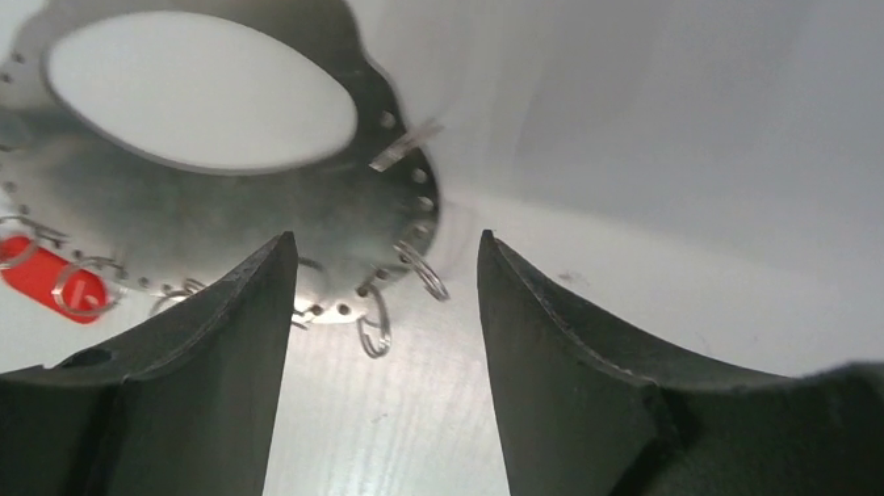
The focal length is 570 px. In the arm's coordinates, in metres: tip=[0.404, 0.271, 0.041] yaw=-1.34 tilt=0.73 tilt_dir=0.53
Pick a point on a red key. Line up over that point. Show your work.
Red key: at (32, 277)
Where the gripper would land: (409, 220)
Error right in the image ≈ -0.148 m
Error up in the image ≈ -0.033 m
Image right, in the arm's axes = (cos(yaw), sin(yaw)) = (cos(-1.34), sin(-1.34)) = (0.229, -0.973)
Image up, in the arm's axes = (-sin(yaw), cos(yaw)) = (0.973, 0.229)
Move = error right × image right + error up × image up = -0.148 × (0.229, -0.973) + (-0.033) × (0.973, 0.229) = (-0.066, 0.136) m
Goal = tip + move = (0.404, 0.271) + (-0.066, 0.136) = (0.338, 0.407) m
Distance to move = √((-0.066)² + 0.136²) = 0.151 m
Lined up before moving (within 0.02 m)? 0.151 ≥ 0.02, so no
